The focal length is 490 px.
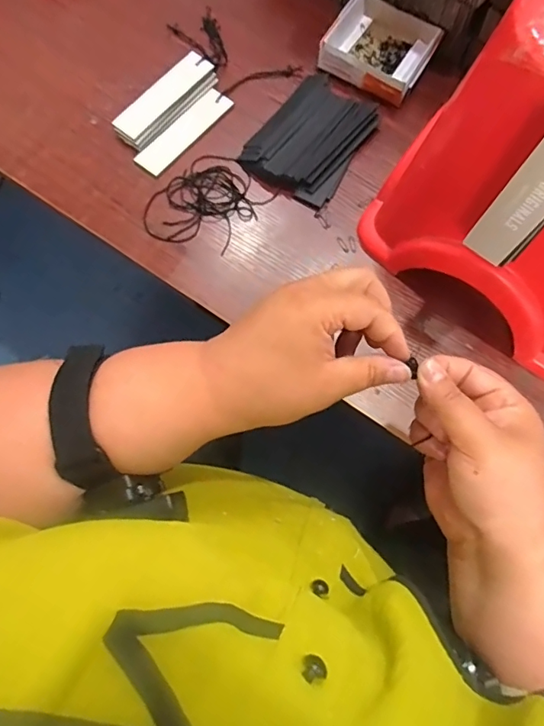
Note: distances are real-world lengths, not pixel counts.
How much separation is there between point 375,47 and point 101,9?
1.092 feet

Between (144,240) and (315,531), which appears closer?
(315,531)

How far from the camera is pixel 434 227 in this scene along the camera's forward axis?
0.42m

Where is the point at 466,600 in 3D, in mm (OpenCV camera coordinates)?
(113, 137, 282)

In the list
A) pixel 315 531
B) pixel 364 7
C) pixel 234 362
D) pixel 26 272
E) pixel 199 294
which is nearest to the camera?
pixel 234 362

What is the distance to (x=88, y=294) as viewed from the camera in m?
1.24

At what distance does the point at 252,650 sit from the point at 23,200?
52.03 inches

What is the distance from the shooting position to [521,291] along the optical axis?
40.4 cm

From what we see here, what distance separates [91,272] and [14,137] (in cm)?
71.4

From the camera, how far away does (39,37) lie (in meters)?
0.58

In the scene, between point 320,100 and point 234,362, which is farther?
point 320,100

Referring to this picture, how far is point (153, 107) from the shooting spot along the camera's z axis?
0.53 metres

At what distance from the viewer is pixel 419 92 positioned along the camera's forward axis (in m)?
0.55

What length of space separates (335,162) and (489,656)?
450mm

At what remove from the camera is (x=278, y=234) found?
19.74 inches

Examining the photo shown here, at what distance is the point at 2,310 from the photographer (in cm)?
129.1

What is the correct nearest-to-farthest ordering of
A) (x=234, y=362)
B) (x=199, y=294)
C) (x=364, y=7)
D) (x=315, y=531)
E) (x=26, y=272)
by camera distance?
(x=234, y=362), (x=315, y=531), (x=199, y=294), (x=364, y=7), (x=26, y=272)

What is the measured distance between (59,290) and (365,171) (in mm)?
970

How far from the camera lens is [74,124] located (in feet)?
1.77

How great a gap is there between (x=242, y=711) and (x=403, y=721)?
65 mm

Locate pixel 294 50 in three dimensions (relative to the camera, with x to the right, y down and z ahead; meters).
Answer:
(0.027, -0.370, 0.576)

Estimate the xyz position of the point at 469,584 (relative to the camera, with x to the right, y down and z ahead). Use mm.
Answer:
(114, 128, 281)

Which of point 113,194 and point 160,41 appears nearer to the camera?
point 113,194
